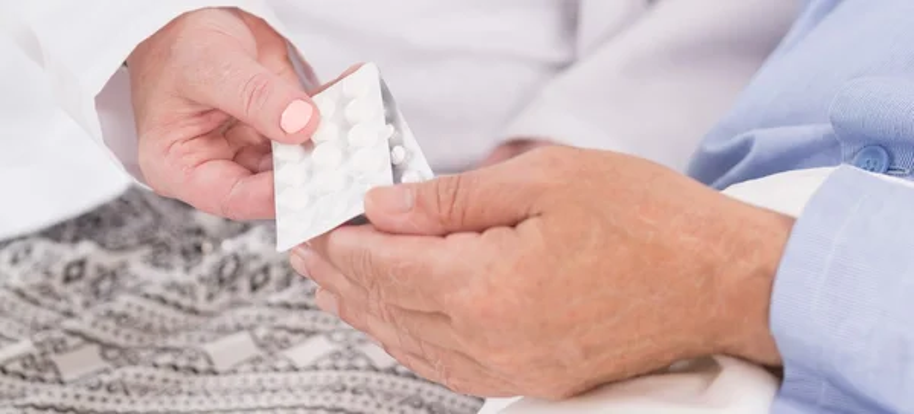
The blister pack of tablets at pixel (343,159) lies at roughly 0.523 m from the camera.
